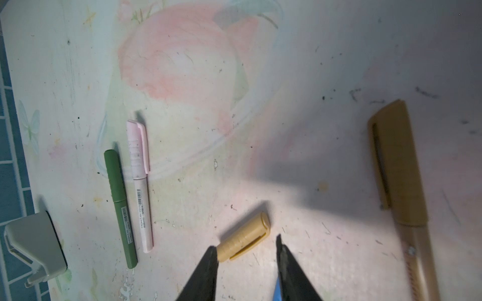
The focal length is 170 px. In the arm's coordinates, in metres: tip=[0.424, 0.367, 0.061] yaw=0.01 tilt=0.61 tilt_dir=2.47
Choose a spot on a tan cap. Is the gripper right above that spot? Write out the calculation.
Tan cap: at (243, 236)
Where the gripper would land: (265, 227)
Error right in the image ≈ -0.017 m
Error up in the image ≈ -0.010 m
Image right, in the arm's axes = (cos(yaw), sin(yaw)) = (cos(0.01), sin(0.01)) = (1.000, 0.010)
Image up, in the arm's axes = (-sin(yaw), cos(yaw)) = (-0.010, 1.000)
Move = error right · image right + error up · image up = -0.017 · (1.000, 0.010) + (-0.010) · (-0.010, 1.000) = (-0.017, -0.010) m
New position = tip + move = (0.424, 0.367) + (-0.017, -0.010) = (0.407, 0.357) m
Distance to move = √((-0.017)² + (-0.010)²) = 0.01972 m
Lined up (within 0.02 m)? 0.01972 < 0.02, so yes
